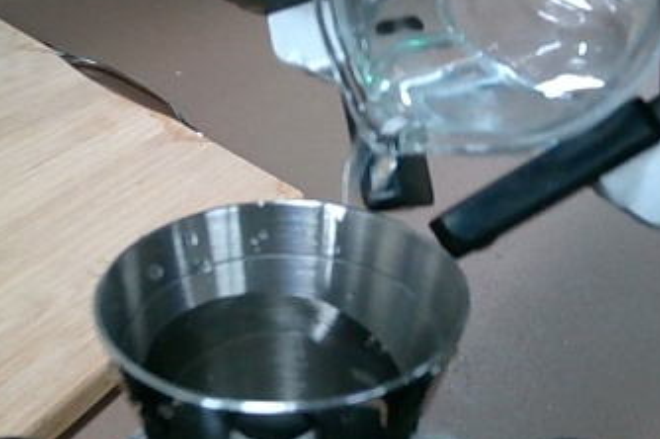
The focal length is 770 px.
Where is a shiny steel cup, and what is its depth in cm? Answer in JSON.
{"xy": [281, 335], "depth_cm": 11.7}
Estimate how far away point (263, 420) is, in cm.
8.3
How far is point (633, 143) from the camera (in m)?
0.130
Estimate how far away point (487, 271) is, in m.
0.360
